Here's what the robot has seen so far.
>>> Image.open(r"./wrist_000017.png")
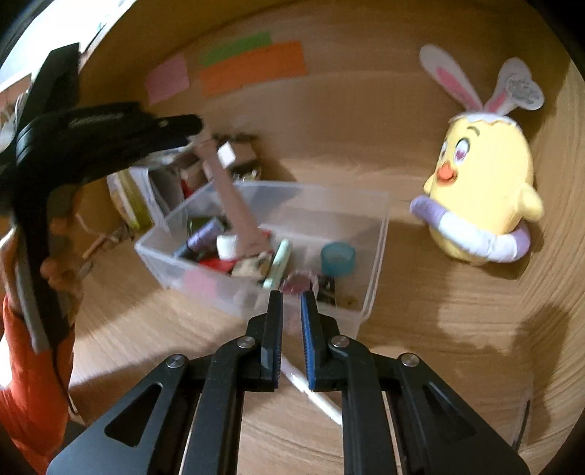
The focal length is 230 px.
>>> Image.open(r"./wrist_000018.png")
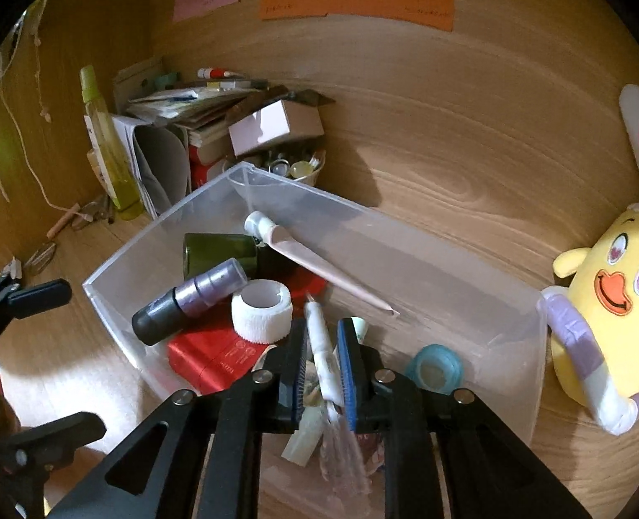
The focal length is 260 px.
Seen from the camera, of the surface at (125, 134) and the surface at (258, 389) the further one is the surface at (125, 134).
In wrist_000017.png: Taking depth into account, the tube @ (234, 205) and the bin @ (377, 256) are 12.1cm apart.
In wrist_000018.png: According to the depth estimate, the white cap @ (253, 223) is 21.0cm from the camera.
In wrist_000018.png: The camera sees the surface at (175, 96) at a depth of 19.5cm.
